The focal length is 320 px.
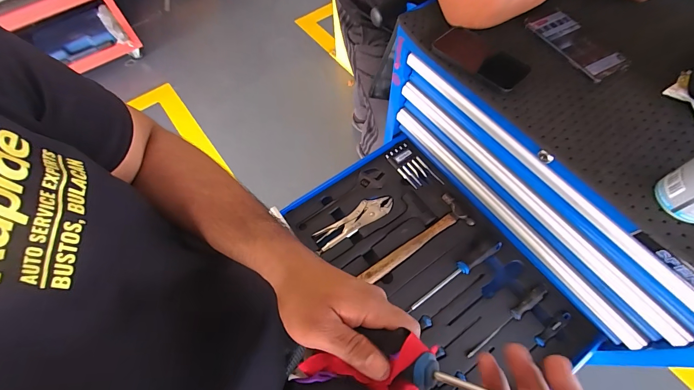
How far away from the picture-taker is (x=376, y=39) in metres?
0.859

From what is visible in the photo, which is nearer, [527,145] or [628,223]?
[628,223]

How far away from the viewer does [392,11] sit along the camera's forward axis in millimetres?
713

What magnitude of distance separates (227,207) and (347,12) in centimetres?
72.4

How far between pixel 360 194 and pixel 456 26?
0.400m

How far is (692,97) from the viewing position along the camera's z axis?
47.1 centimetres

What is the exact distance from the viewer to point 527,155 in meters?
0.508

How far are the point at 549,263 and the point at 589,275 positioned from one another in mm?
68

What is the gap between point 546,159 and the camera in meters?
0.472

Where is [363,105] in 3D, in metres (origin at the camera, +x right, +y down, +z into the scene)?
(0.077, -0.413, 1.501)

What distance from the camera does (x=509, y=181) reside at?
0.610m

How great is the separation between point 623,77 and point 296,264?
58.8 cm

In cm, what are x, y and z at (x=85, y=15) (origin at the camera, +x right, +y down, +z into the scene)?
(-147.9, -101.7, 183.6)

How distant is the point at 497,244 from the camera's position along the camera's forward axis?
0.712 meters

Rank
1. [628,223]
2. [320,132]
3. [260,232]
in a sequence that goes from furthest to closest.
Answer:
[320,132] > [628,223] > [260,232]

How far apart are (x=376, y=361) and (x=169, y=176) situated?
0.860ft

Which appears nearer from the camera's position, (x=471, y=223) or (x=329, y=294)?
(x=329, y=294)

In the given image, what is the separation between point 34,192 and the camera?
0.600ft

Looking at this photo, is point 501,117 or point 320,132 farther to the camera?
point 320,132

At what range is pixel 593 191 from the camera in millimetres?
436

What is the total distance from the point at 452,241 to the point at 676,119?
0.410 meters

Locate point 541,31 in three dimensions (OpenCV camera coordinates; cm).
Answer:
(33.5, -28.1, 55.8)

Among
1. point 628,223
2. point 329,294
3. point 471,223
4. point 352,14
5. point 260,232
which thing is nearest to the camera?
point 329,294
